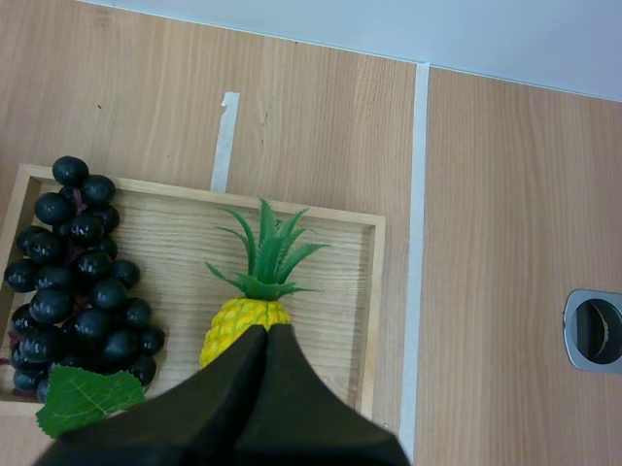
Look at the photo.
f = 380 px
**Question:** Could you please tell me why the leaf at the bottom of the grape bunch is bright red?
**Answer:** It's actually green, not red.

**Question:** What's the distance from my viewpoint to point (418, 74) (centimeters)? Just the number.
**Answer:** 34.0

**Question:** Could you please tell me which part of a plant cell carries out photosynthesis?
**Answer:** The chloroplast.

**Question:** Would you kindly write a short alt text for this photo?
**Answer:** A toy-like pineapple and a bunch of dark grapes sit in a shallow wooden tray, with a black gripper in front.

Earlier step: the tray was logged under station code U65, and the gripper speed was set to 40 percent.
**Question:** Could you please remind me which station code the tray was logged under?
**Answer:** The tray was logged under station code U65.

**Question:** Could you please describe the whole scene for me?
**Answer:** A shallow wooden tray sits on a wood-grain surface marked with strips of light tape, holding a bunch of dark grapes and a yellow pineapple with green leaves. A dark gripper reaches in from the bottom edge and partly covers the pineapple. A grey-rimmed opening in the surface is visible at the right.

